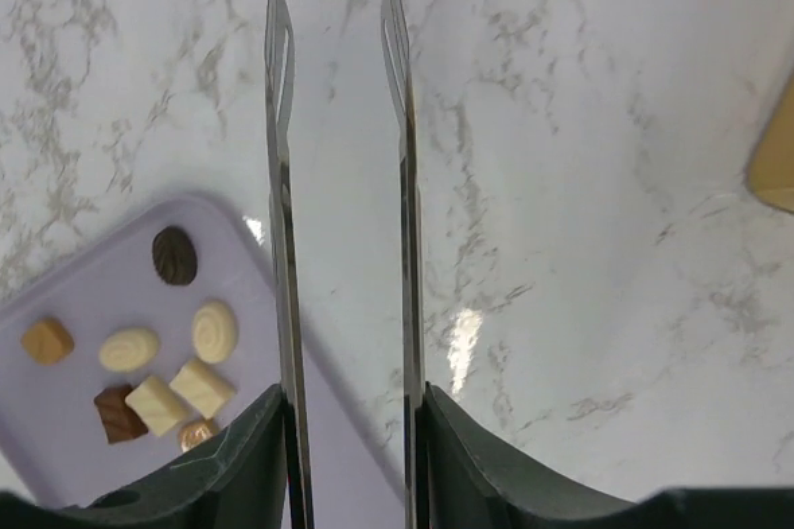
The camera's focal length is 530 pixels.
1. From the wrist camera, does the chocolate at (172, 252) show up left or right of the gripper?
left
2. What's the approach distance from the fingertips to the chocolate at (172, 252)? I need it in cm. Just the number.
15.5
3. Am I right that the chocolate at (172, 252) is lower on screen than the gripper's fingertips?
no
